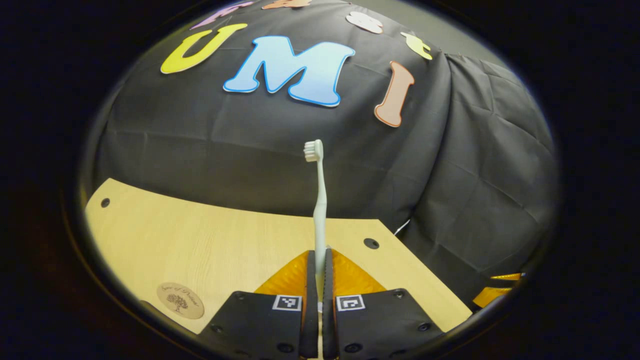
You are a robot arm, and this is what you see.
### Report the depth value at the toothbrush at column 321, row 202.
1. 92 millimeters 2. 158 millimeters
2

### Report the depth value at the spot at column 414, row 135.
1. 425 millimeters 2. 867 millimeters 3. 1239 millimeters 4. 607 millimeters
4

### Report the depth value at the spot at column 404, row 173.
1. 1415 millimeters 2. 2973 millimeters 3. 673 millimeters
3

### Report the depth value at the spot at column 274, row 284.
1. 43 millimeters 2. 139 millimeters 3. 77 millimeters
3

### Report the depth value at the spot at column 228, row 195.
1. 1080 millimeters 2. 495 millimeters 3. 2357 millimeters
2

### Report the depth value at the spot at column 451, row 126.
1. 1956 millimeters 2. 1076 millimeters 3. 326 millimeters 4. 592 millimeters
4

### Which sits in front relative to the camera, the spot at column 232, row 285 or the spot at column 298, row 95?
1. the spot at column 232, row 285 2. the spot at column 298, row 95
1

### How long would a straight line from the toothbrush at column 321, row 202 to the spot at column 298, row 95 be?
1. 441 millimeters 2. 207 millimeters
1

